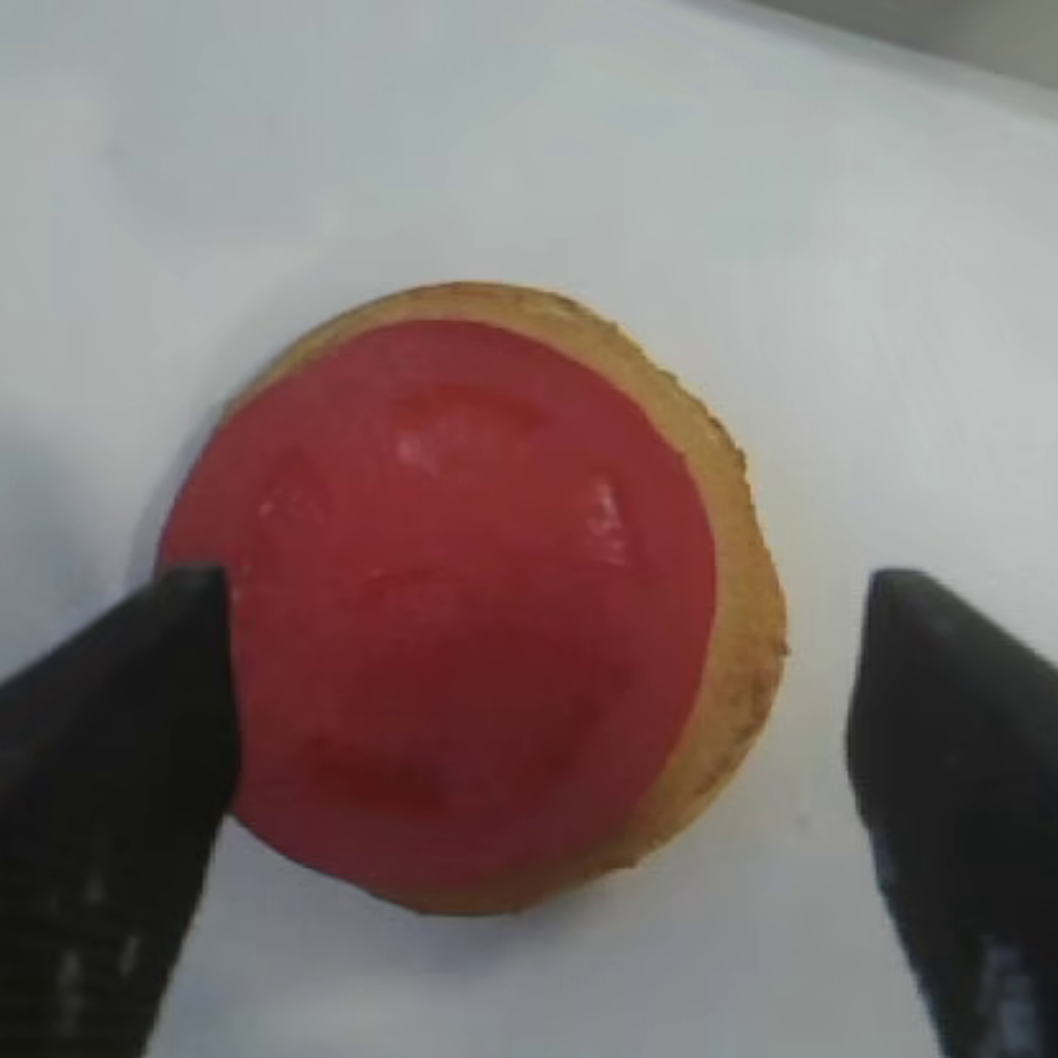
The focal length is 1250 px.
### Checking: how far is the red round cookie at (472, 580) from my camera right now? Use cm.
17.0 cm

